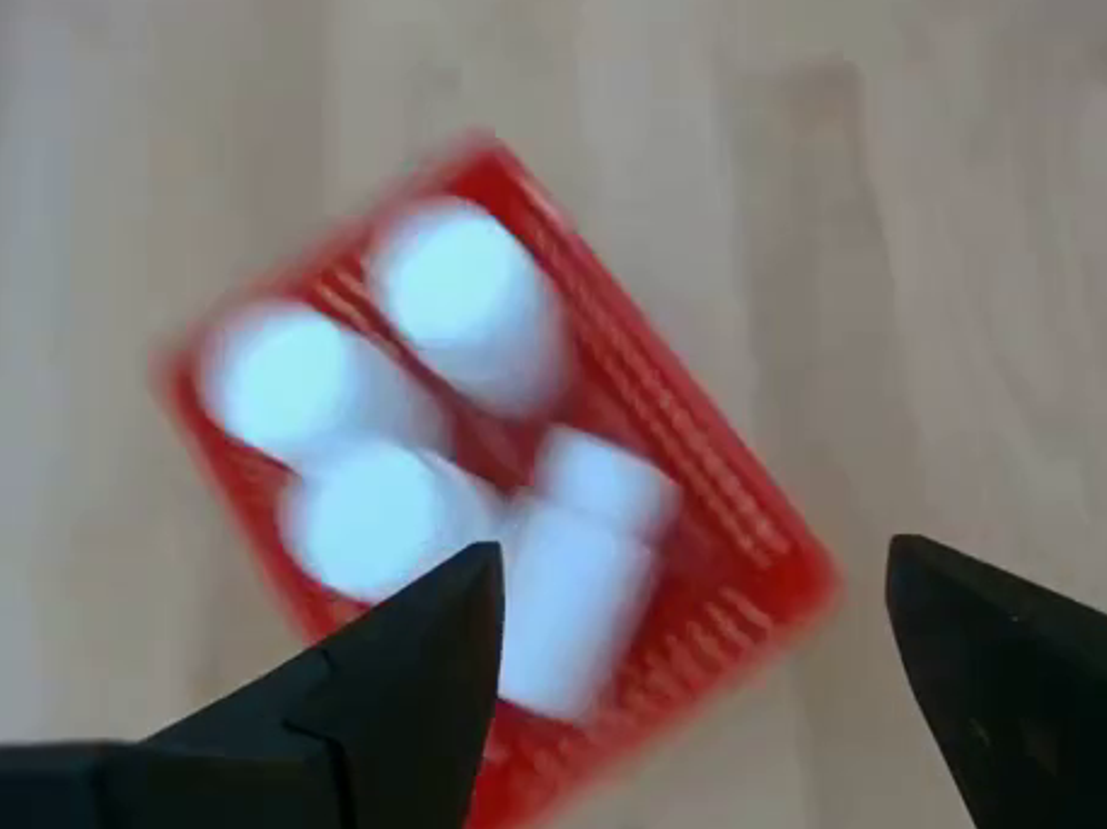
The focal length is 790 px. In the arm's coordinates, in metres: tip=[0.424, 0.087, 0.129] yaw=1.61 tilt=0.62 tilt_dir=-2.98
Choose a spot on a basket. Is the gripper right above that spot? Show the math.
Basket: pixel (745, 528)
Going straight down, the gripper lands at: (690, 600)
Offset right in the picture ≈ 0.015 m
Offset up in the picture ≈ 0.017 m
Picture right, in the arm's axes = (cos(yaw), sin(yaw)) = (cos(1.61), sin(1.61)) = (-0.039, 0.999)
Picture up, in the arm's axes = (-sin(yaw), cos(yaw)) = (-0.999, -0.039)
Move = offset right * picture right + offset up * picture up = 0.015 * (-0.039, 0.999) + 0.017 * (-0.999, -0.039) = (-0.018, 0.014) m
Goal = tip + move = (0.424, 0.087) + (-0.018, 0.014) = (0.406, 0.101) m
Length of the move = sqrt((-0.018)^2 + 0.014^2) = 0.023 m
Lined up (within 0.02 m)? 0.023 >= 0.02, so no
